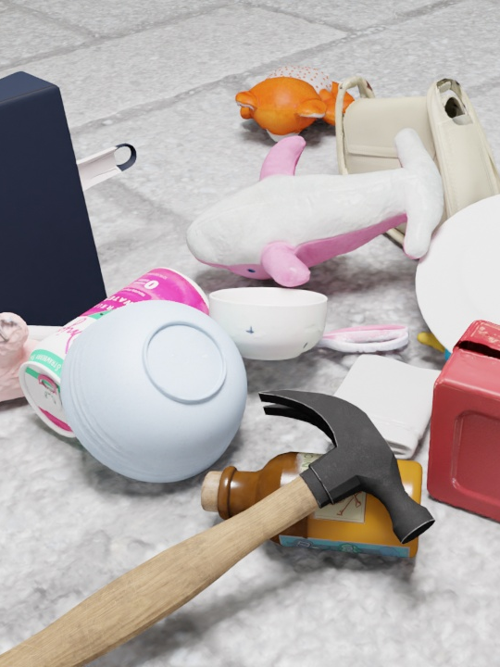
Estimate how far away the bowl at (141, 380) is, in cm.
66.3
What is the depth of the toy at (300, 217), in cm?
86.4
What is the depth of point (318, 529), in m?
0.58
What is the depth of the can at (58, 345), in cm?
74.6
